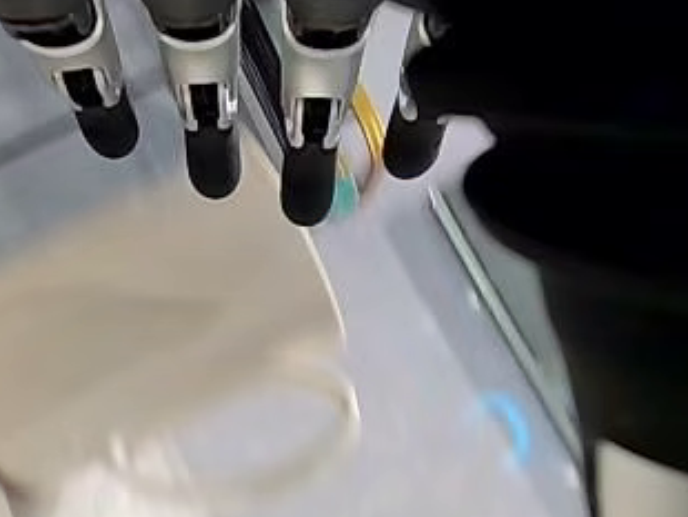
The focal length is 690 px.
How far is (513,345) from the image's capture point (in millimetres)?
594

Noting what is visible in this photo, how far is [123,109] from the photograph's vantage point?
0.557 feet

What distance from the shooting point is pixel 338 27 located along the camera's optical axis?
0.11 meters

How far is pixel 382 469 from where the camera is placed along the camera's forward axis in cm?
55.7

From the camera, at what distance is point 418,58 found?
7.4cm

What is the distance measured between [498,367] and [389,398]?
9.7 cm

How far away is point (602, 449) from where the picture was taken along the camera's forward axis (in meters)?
0.10

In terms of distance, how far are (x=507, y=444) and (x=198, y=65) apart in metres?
0.50

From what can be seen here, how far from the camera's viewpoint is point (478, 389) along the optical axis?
58.6 cm

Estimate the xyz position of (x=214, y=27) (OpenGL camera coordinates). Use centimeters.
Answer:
(-2.7, 4.7, -14.0)

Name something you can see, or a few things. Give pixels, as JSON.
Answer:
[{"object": "cup", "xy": [127, 356]}]

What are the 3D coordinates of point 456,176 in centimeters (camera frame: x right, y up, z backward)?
(9.7, 7.1, -62.4)

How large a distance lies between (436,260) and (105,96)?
0.47 m

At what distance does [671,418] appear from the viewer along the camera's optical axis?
0.267 ft
